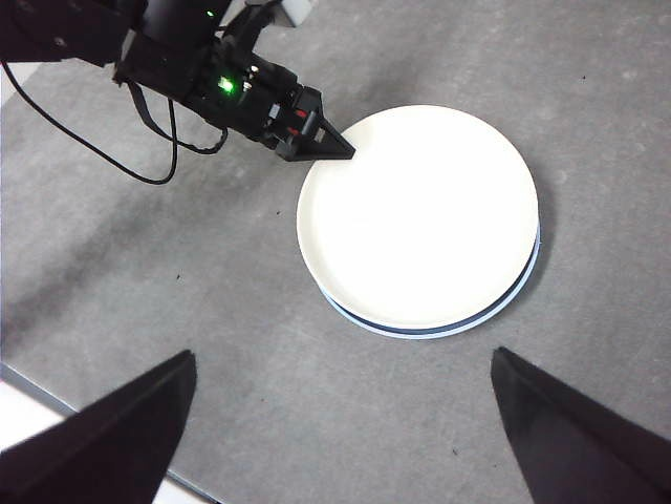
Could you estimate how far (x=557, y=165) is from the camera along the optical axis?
43.9 centimetres

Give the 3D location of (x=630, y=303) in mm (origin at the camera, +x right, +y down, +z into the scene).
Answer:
(219, 41, 364)

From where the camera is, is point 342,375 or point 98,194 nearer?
point 342,375

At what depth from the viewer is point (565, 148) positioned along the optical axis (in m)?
0.445

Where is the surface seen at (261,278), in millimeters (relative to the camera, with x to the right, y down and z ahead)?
(-80, 27, 458)

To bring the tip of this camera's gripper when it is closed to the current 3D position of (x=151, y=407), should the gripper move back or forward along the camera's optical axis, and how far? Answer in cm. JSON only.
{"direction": "back", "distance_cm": 2.5}

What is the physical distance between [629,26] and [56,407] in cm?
69.2

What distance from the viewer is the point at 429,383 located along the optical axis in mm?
373

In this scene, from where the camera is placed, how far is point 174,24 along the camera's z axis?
0.322m

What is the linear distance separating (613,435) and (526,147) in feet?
1.376

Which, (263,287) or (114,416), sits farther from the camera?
(263,287)

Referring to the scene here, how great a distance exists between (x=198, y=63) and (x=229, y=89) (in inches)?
1.17

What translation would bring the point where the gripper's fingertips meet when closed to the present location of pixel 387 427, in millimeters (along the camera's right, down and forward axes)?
(32, 107, 242)

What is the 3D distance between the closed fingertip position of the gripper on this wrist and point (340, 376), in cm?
28.1

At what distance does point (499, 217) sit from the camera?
400mm

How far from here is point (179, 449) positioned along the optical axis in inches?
15.70

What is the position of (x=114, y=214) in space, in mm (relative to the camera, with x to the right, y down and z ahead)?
(-267, -42, 553)

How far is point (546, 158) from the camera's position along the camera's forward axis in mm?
445

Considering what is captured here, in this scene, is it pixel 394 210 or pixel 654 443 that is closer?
pixel 654 443

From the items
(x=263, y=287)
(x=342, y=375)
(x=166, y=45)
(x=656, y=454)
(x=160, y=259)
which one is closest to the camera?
(x=656, y=454)

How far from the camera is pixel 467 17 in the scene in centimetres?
56.6

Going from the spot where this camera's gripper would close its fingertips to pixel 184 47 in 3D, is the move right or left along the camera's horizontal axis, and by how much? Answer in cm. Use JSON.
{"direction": "left", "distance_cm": 11.3}

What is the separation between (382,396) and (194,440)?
164mm

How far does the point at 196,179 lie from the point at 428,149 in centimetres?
27.0

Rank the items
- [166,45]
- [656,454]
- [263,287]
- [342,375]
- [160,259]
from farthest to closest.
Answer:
[160,259] > [263,287] > [342,375] > [166,45] > [656,454]

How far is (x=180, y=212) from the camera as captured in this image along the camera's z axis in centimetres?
52.7
